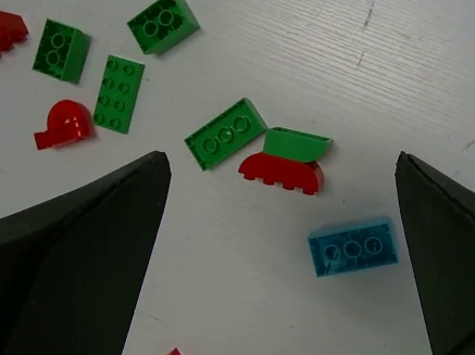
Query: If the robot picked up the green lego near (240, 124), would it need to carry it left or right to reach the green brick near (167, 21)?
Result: left
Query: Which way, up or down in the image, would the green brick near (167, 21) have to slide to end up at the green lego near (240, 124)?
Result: down
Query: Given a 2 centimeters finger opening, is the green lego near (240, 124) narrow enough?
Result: no
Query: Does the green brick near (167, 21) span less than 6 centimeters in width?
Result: yes
